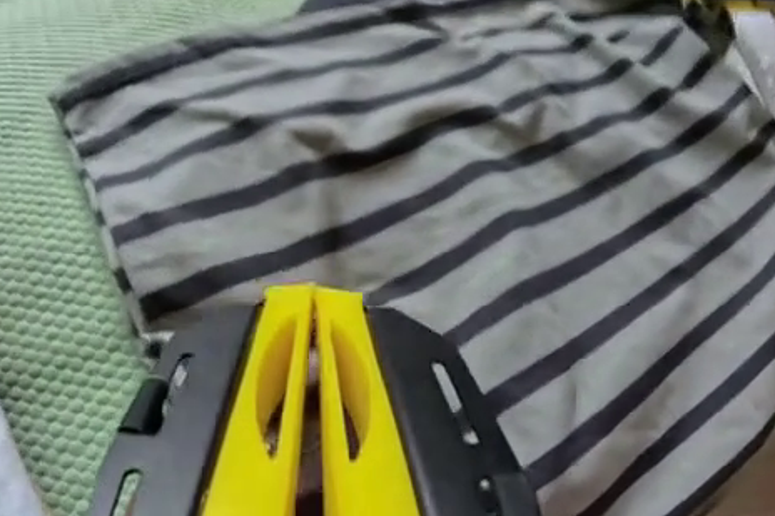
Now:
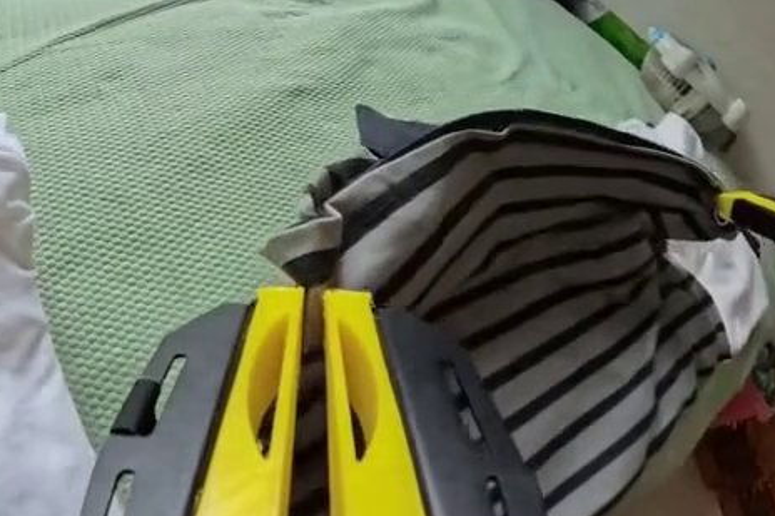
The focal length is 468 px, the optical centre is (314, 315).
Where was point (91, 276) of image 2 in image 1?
[30, 145]
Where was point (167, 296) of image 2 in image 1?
[121, 156]
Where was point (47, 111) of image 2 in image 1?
out of view
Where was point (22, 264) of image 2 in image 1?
out of view
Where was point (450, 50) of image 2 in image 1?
out of view
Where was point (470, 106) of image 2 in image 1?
out of view
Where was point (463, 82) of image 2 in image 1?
out of view
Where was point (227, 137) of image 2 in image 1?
out of view
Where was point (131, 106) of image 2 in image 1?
out of view
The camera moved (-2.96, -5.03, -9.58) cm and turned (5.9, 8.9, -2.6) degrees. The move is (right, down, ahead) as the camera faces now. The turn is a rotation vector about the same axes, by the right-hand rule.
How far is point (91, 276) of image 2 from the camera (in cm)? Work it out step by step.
Same point in image 1: (30, 145)
Lens distortion: too large to triangulate
Depth by eye ≈ 29.1 cm
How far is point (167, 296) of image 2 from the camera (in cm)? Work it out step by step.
Same point in image 1: (121, 156)
Lens distortion: too large to triangulate
Depth by eye ≈ 30.2 cm
